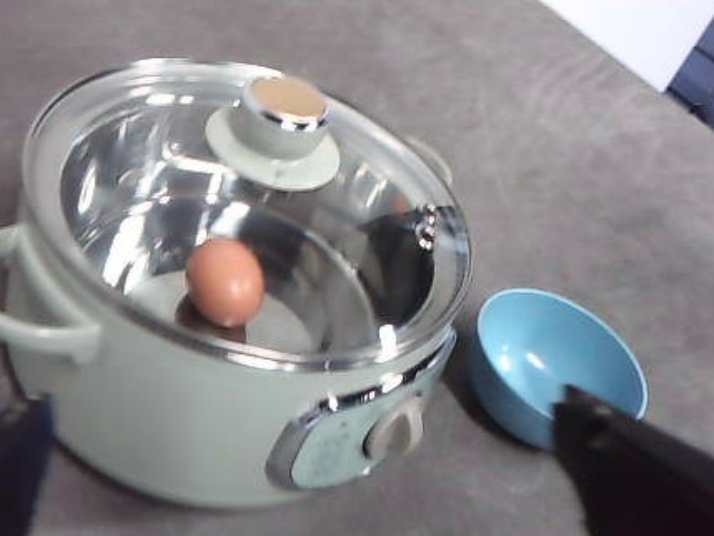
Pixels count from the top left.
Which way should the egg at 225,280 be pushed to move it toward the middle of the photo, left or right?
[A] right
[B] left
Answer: A
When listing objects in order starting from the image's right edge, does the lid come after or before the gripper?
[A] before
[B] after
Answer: B
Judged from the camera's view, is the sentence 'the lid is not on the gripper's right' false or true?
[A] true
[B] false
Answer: A
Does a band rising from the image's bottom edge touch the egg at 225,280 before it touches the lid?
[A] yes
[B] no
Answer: A
